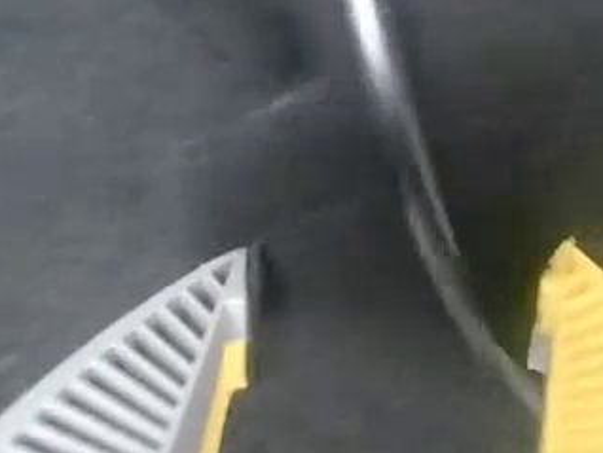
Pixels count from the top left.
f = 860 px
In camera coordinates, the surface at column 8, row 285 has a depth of 11.7 cm.
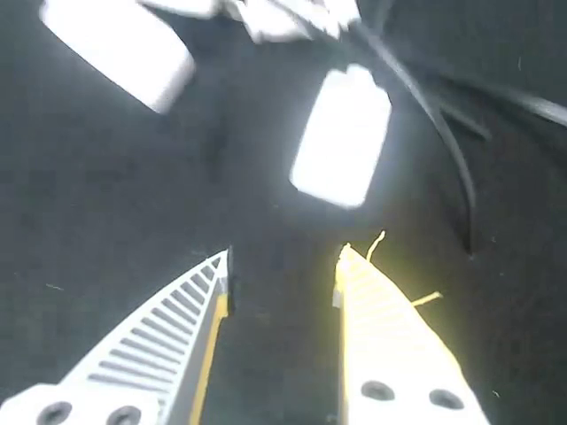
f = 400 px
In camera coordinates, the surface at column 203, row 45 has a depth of 18.4 cm.
